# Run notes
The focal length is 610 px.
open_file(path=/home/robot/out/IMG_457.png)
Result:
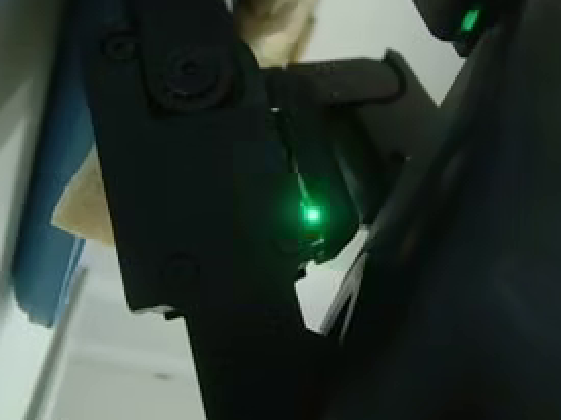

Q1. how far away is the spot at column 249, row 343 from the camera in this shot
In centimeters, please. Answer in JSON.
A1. {"result_cm": 7}

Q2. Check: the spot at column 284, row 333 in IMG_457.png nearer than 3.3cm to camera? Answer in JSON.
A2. {"result": false}

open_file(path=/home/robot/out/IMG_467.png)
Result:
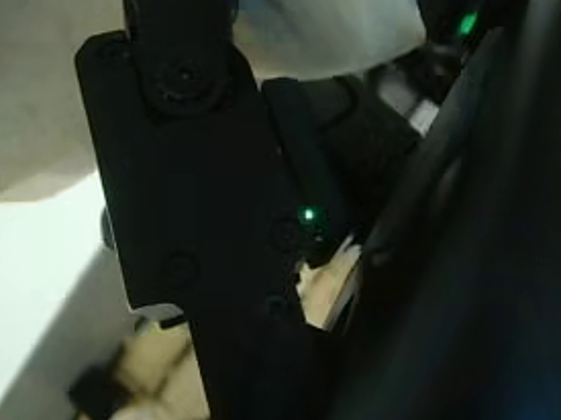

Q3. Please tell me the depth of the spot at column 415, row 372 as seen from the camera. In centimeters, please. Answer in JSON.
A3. {"result_cm": 6}

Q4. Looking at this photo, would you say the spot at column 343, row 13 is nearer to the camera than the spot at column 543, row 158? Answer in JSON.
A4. {"result": false}

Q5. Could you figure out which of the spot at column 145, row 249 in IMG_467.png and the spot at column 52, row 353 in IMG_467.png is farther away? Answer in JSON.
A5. {"result": "spot at column 52, row 353 in IMG_467.png"}

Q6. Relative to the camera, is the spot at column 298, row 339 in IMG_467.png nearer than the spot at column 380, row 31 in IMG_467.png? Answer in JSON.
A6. {"result": true}

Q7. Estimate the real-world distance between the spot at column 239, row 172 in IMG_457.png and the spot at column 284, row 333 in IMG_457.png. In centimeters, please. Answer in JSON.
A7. {"result_cm": 2}

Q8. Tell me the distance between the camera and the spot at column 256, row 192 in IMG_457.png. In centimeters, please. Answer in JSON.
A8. {"result_cm": 8}

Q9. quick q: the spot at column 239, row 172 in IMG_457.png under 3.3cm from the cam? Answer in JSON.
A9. {"result": false}

